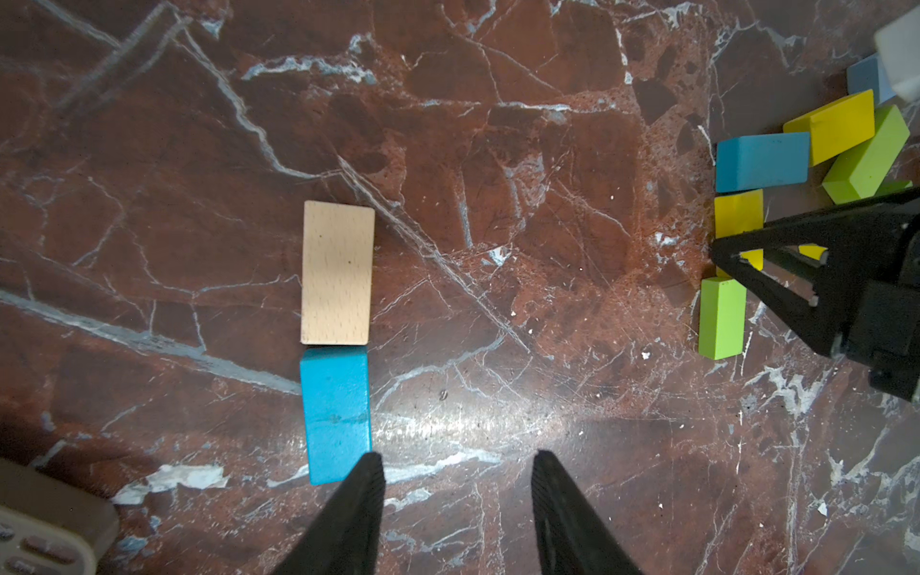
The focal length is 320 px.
1. Roughly how long would you say the green block near x=723, y=294 is? In cm, please. Round it. Tell me briefly.
Estimated 5 cm.
2. Which is farther out, the bare-wood tan block near x=337, y=226 or the yellow block near x=838, y=124? Tell me briefly.
the yellow block
3. The bare-wood tan block near x=337, y=226 length? In cm, please. Round it. Tell me briefly.
6 cm or so.
4. Which is more close to camera, the blue block near x=333, y=368 or the green block near x=723, y=294? Tell me briefly.
The blue block, it seems.
